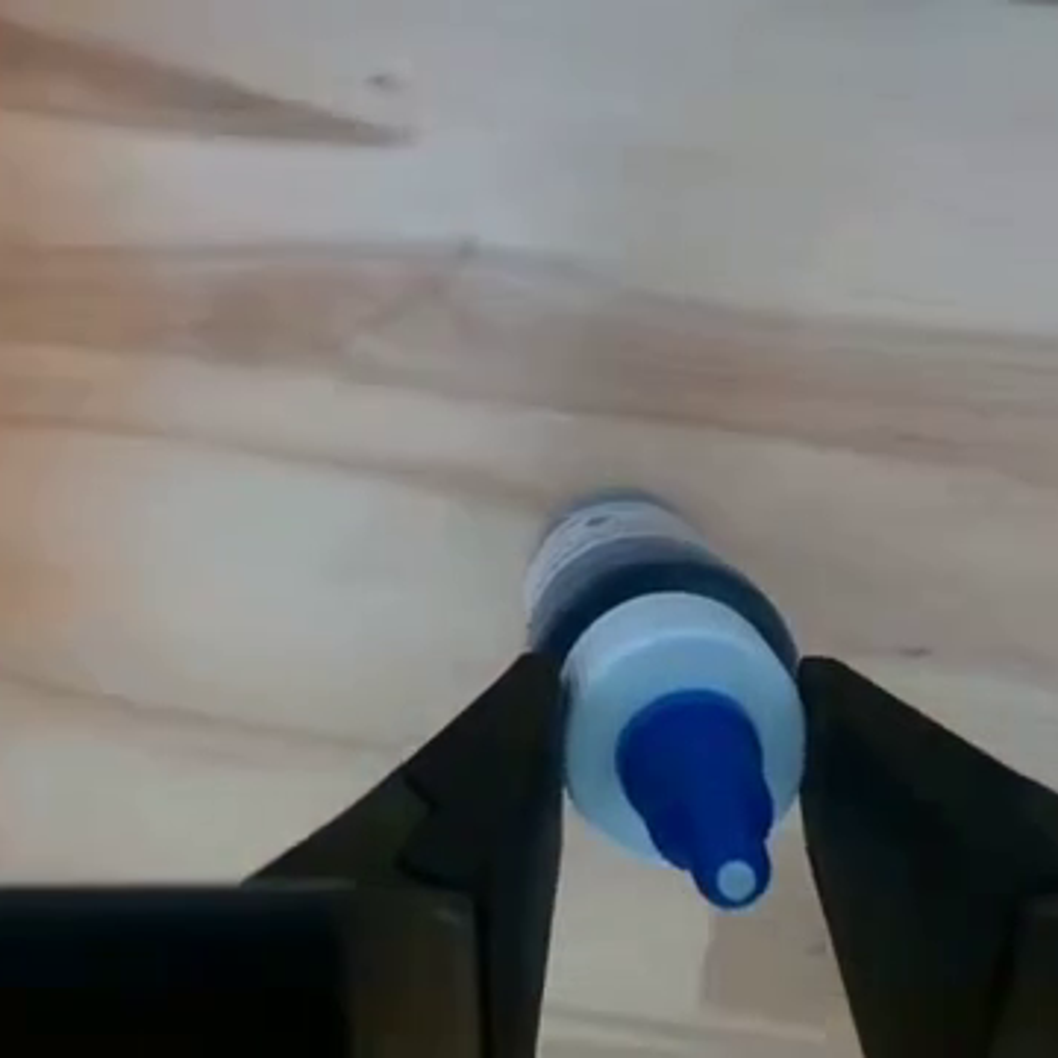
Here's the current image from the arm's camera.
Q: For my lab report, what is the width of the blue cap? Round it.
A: 0.01 m
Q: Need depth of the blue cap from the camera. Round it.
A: 0.09 m
